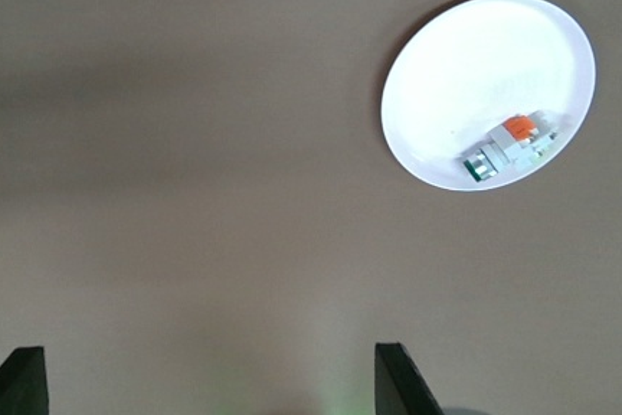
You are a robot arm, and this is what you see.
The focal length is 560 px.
Prompt: Verify: width of the small white plate @ [498, 56] > 300mm? Answer yes or no.
Response: no

Prompt: Find the depth of the small white plate @ [498, 56]. Give it in millimetres.
Response: 483mm

